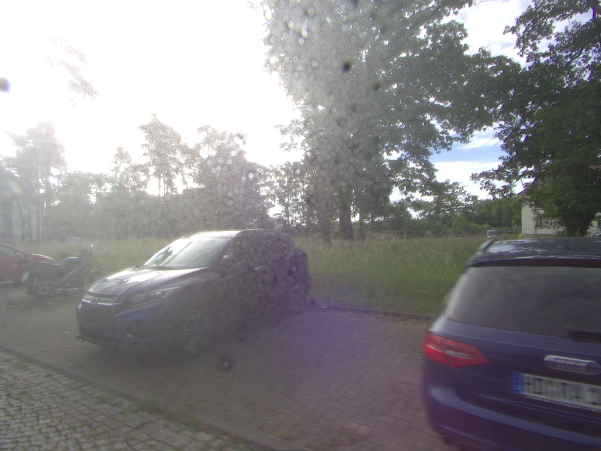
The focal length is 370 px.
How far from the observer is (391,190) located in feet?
109

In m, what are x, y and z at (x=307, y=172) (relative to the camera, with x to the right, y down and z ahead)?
(0.42, -3.28, 23.83)

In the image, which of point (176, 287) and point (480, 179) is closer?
point (176, 287)

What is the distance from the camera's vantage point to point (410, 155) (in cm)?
2844

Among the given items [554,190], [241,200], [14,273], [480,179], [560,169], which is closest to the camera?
[14,273]

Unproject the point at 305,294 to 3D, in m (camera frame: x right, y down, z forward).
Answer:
(0.08, 1.27, 7.03)

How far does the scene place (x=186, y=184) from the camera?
62.6 metres

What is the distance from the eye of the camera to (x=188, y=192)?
73.7 metres

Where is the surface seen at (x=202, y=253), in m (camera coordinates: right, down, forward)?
(-1.80, 0.50, 6.64)

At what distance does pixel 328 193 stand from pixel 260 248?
18.6 m

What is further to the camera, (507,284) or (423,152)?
(423,152)

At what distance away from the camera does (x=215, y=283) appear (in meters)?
4.94

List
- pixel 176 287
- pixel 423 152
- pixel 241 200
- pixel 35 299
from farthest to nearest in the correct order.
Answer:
pixel 241 200 → pixel 423 152 → pixel 35 299 → pixel 176 287

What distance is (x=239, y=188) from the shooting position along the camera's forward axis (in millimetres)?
65448

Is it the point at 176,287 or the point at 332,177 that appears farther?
the point at 332,177

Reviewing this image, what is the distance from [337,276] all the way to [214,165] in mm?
52969

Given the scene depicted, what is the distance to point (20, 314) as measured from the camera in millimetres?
7298

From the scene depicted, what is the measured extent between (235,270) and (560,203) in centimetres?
4268

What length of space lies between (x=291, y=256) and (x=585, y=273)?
194 inches

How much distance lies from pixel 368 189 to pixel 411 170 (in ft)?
12.5

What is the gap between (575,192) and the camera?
37.3 meters

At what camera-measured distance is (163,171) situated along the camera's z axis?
54866 millimetres

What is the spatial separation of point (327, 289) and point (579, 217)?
42.3 metres
